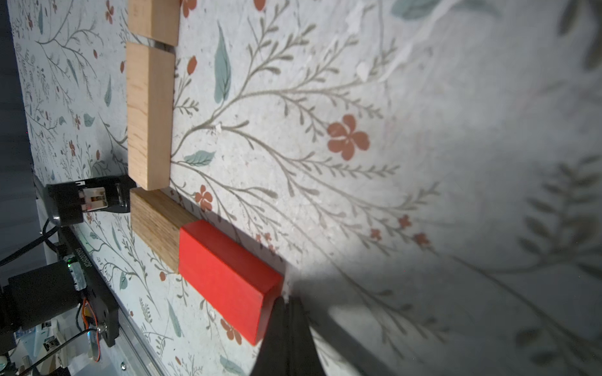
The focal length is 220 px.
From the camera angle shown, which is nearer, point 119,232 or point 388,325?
point 388,325

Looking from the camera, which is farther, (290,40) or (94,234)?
(94,234)

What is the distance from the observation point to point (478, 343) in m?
0.068

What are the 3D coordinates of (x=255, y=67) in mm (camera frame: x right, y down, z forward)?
(-20, -48, 91)

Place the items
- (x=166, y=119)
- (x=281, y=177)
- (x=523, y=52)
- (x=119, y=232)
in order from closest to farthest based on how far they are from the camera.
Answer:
(x=523, y=52), (x=281, y=177), (x=166, y=119), (x=119, y=232)

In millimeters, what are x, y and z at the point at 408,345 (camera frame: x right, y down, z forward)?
(37, 51, 78)

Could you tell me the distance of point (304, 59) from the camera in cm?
8.0

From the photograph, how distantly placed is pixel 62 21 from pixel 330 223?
1.023ft

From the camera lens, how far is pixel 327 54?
0.075m

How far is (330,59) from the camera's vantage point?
0.246 ft

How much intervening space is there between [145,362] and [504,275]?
12.30 inches

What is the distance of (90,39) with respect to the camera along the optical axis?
17.0 centimetres

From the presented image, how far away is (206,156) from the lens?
0.385 feet

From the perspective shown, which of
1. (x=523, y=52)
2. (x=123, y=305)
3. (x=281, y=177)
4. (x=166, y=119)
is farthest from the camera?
(x=123, y=305)

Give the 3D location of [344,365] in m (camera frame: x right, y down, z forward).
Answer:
(0.018, 0.070, 0.094)

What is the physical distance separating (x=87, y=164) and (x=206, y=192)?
20.7 centimetres

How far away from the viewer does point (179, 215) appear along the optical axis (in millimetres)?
126

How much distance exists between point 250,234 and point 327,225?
0.044 meters

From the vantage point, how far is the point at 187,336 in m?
0.164

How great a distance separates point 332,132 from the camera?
79 millimetres

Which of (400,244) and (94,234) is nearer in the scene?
(400,244)

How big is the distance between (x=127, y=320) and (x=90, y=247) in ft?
0.343
